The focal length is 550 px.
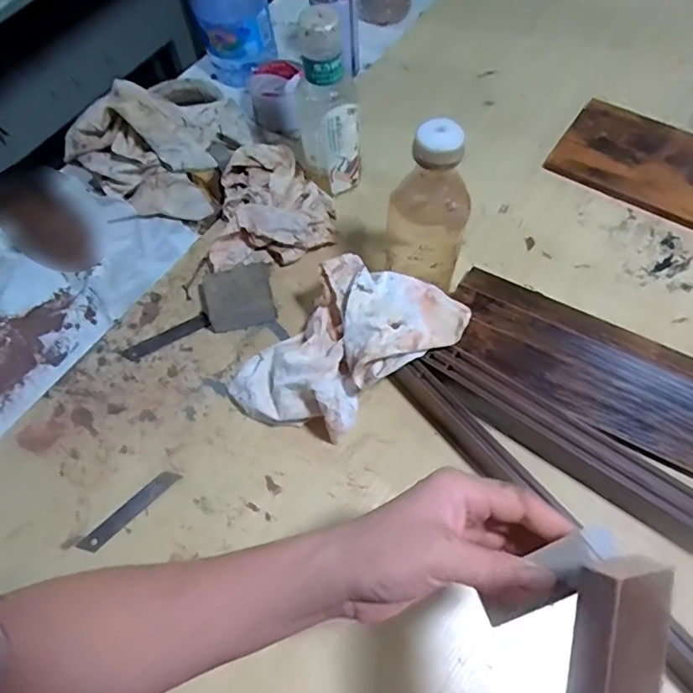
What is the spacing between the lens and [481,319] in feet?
1.811

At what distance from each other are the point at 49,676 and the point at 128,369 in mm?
333

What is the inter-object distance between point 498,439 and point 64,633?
0.359 metres

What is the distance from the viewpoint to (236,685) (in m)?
0.436

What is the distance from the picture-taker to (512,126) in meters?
0.708

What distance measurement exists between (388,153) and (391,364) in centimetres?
32.7

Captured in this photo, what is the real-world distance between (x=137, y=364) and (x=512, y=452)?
384 mm

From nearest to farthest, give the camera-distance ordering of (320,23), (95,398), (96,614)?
1. (96,614)
2. (320,23)
3. (95,398)

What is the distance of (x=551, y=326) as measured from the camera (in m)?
0.537

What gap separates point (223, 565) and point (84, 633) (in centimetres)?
7.7

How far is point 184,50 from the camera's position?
5.256 feet

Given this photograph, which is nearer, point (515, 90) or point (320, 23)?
point (320, 23)

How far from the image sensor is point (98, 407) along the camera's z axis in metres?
0.553

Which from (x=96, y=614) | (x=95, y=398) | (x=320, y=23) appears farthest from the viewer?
(x=95, y=398)

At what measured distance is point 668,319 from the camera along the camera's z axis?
567mm

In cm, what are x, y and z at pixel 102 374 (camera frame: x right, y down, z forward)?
(-25.4, 2.9, 57.2)

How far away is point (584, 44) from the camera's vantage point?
756mm

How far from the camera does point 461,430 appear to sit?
0.499 meters

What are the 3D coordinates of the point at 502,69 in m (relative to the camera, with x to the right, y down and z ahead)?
(0.213, -0.377, 0.746)

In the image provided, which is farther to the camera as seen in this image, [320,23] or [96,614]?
[320,23]

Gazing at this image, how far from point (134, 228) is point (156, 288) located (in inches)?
4.82

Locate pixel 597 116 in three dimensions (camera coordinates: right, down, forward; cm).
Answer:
(31.8, -29.2, 69.6)

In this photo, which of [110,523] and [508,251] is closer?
[110,523]
